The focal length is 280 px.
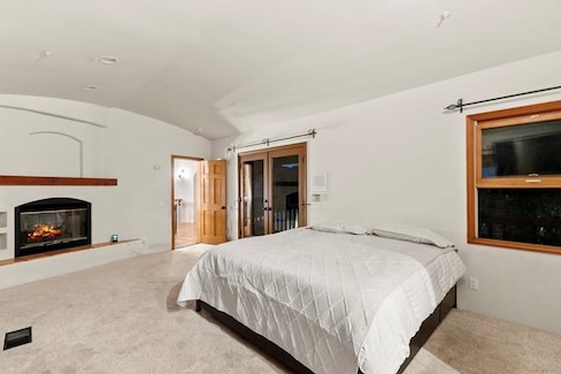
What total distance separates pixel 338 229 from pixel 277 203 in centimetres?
187

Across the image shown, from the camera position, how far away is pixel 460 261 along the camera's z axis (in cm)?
287

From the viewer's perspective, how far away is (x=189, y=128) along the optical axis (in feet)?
19.3

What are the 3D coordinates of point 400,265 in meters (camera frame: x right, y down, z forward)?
(0.91, 0.60, 2.16)

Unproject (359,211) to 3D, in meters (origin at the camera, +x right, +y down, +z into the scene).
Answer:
(1.10, 0.34, 3.95)

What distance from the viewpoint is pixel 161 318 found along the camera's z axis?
2750mm

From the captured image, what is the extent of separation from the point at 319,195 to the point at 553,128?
108 inches

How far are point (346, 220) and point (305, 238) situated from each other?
107 centimetres

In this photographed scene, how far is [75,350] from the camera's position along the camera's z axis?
2209 millimetres

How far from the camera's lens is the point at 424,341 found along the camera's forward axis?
2.33 m

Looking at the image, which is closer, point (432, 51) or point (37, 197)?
point (432, 51)

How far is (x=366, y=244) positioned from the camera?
2.89 meters

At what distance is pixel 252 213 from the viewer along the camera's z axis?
5835mm

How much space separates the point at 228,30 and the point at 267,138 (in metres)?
2.97

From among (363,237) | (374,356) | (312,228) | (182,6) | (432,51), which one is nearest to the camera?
(374,356)

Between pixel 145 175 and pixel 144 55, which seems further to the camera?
pixel 145 175

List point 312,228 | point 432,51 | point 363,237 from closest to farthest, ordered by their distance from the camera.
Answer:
point 432,51 < point 363,237 < point 312,228

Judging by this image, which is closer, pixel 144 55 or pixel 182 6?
pixel 182 6

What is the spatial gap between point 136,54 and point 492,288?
4.29 m

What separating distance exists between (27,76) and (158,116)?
2.16m

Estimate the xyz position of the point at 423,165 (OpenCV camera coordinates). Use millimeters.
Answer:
(1680, -255, 3331)

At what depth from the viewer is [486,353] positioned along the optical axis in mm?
2218

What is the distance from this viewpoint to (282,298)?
6.59 feet
